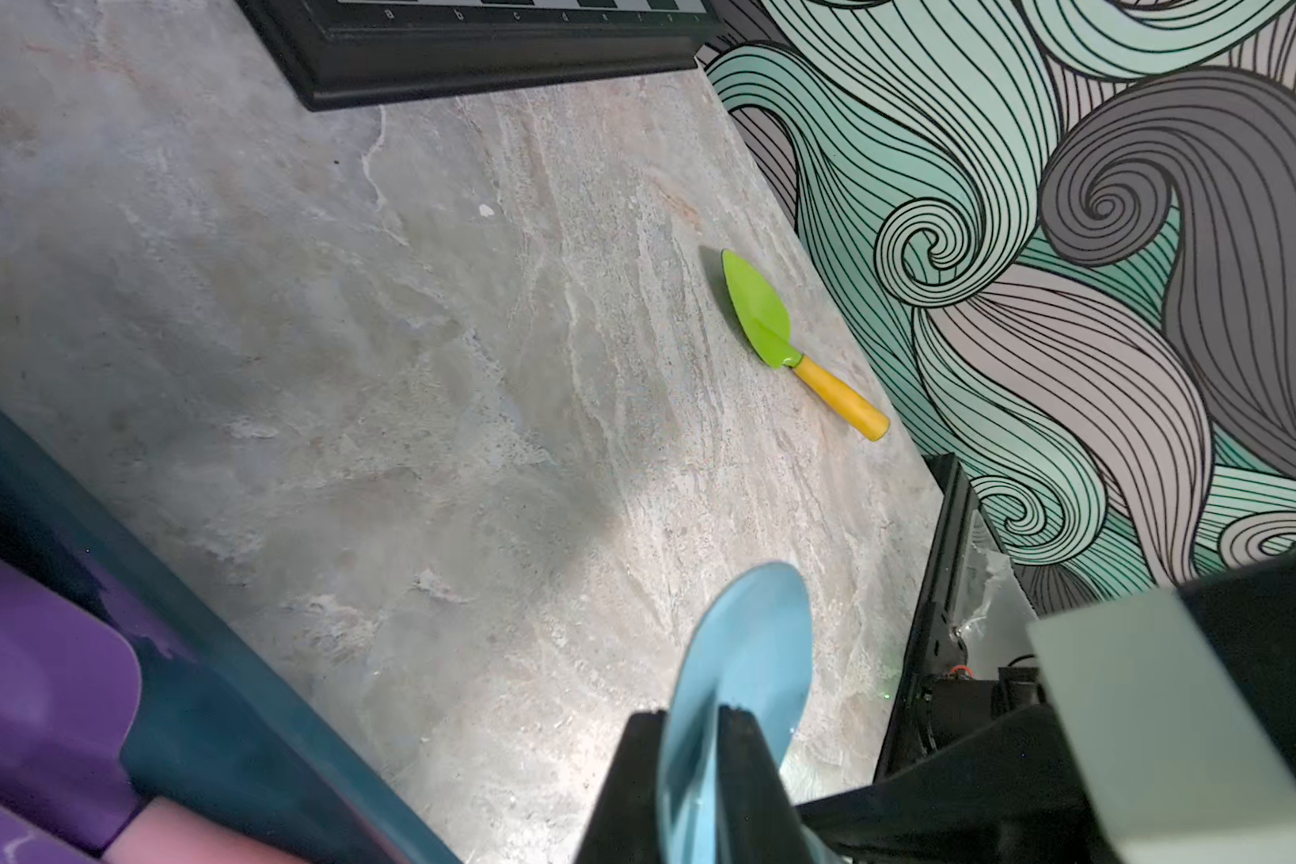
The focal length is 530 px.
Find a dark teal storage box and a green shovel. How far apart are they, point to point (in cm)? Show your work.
Dark teal storage box: at (231, 745), depth ≈ 16.7 cm
Green shovel: at (758, 306), depth ≈ 44.3 cm
Gap in the image plane ≈ 27.5 cm
Depth gap = 44.3 - 16.7 = 27.6 cm
Total distance = √(gap in the image plane² + depth gap²) = √(27.5² + 27.6²) = 39.0 cm
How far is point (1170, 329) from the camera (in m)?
0.496
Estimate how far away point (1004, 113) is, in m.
0.472
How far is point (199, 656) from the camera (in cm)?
12.9
